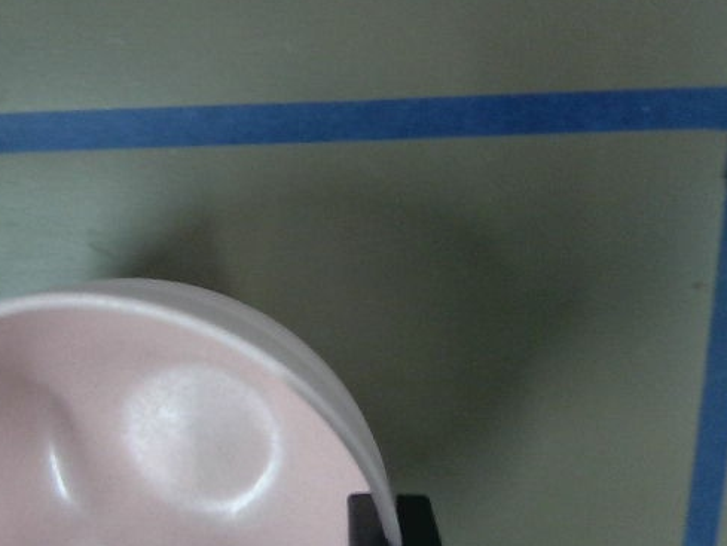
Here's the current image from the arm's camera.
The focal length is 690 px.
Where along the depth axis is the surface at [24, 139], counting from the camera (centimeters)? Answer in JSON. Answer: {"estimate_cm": 17.6}
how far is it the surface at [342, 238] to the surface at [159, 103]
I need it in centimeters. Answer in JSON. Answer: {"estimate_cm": 5.8}
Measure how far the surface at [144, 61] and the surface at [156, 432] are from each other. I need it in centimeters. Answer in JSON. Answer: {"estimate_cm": 9.6}
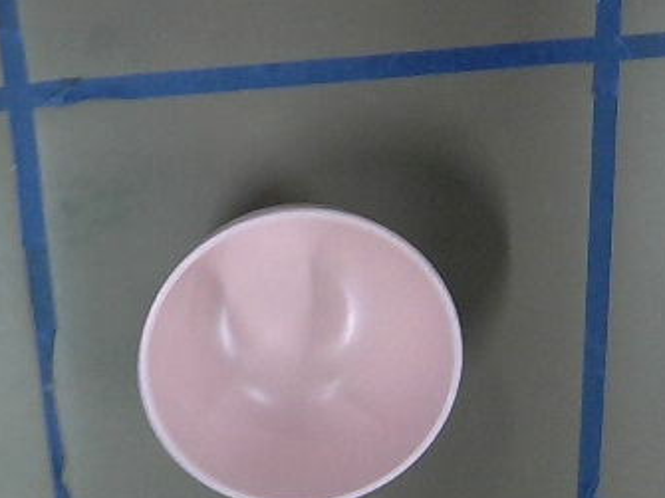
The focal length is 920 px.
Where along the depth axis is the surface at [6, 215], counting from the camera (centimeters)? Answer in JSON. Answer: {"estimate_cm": 36.7}
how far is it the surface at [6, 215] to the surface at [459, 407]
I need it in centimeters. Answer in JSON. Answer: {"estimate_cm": 21.2}
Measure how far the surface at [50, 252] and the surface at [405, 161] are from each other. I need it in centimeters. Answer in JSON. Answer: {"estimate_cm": 15.2}
